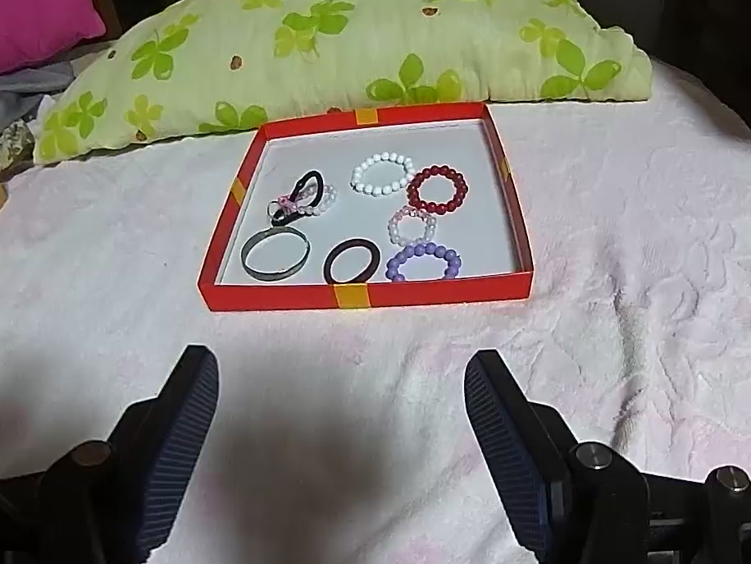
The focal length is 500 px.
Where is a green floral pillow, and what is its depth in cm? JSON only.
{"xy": [316, 35], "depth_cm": 61.3}
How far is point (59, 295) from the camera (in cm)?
46.5
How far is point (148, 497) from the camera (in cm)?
7.0
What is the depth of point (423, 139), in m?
0.55
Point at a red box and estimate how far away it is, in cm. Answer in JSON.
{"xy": [512, 283], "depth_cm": 36.1}
